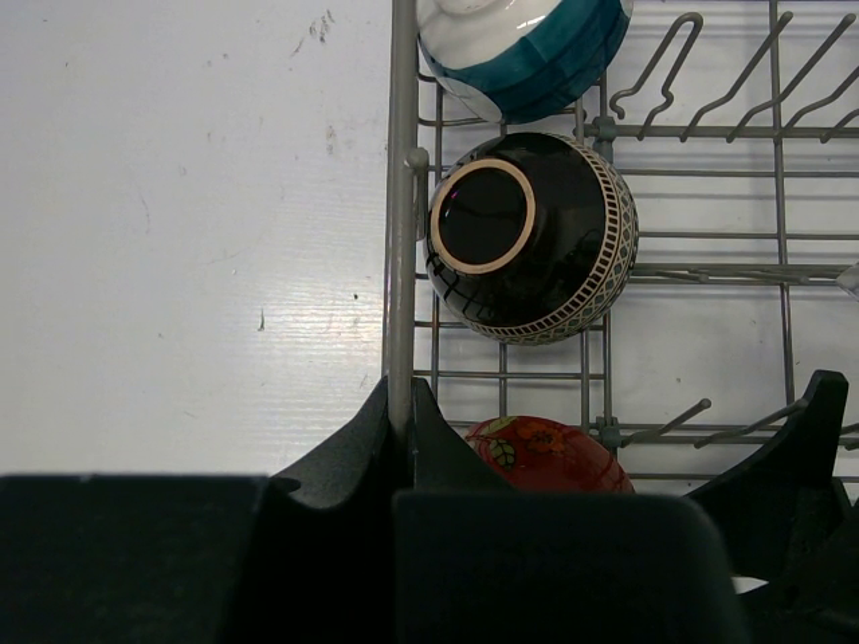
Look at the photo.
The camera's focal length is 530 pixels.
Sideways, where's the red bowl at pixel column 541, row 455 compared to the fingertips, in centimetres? 5.8 to the right
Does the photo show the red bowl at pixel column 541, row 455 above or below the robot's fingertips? below
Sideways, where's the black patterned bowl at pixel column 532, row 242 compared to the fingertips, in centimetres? 4.9 to the right
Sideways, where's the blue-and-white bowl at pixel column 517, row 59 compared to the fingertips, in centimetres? 4.5 to the right
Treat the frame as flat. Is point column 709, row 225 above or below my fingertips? above
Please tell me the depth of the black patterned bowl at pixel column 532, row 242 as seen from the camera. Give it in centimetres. 22.3
